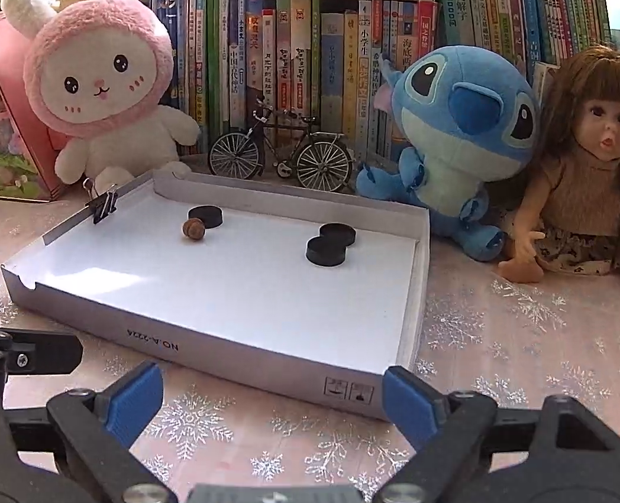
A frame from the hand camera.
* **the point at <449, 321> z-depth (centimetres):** 31.4
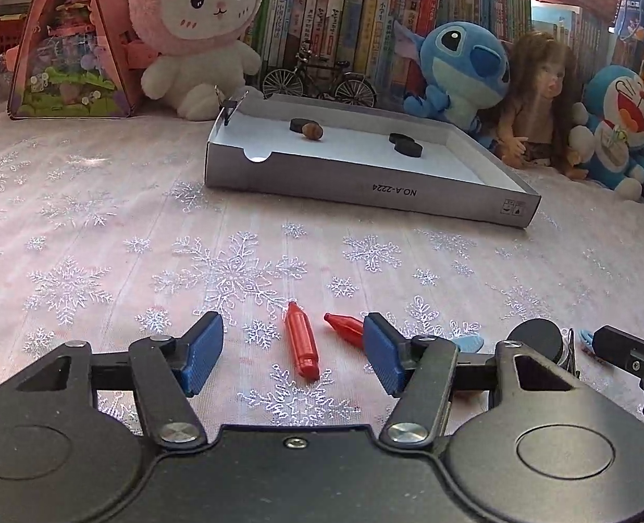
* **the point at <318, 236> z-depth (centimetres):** 26.3
